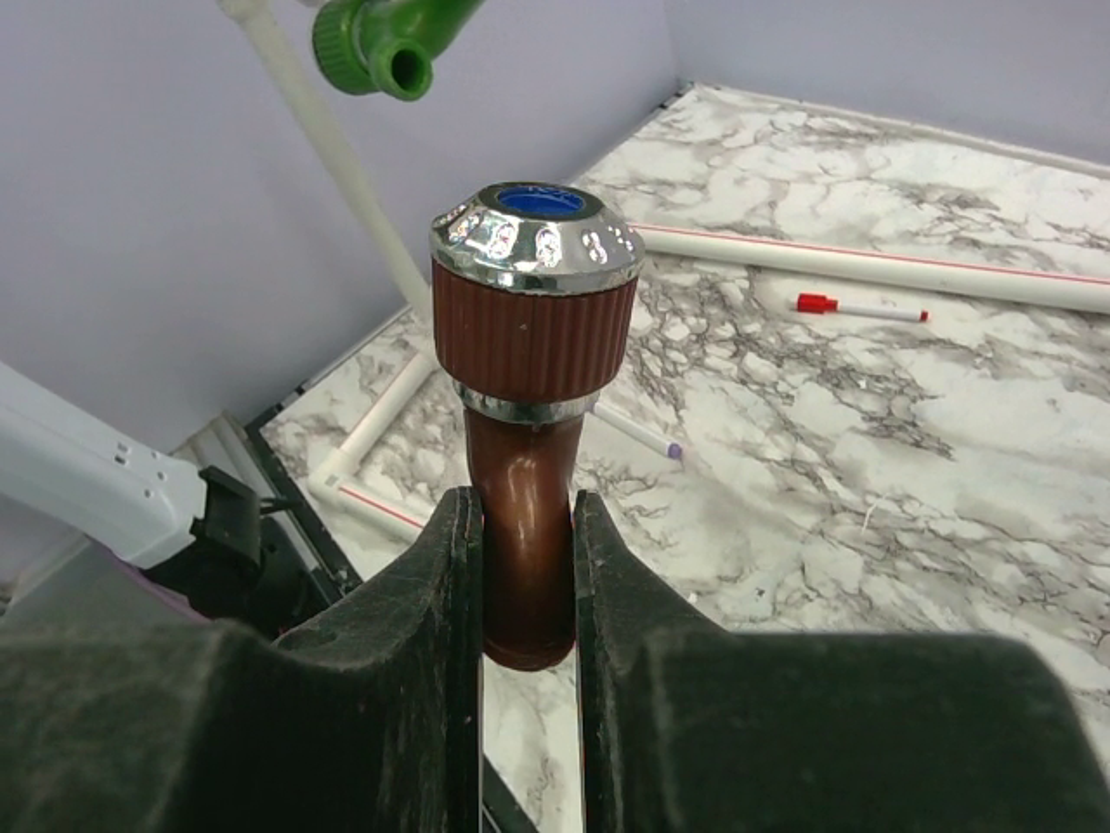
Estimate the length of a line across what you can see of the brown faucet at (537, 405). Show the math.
Real span ≈ 8.9 cm
Opposite edges: (537, 184), (537, 669)
Span in pixels = 669 - 184 = 485 px
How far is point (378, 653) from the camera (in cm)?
6.6
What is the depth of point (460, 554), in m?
0.105
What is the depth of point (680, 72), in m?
0.937
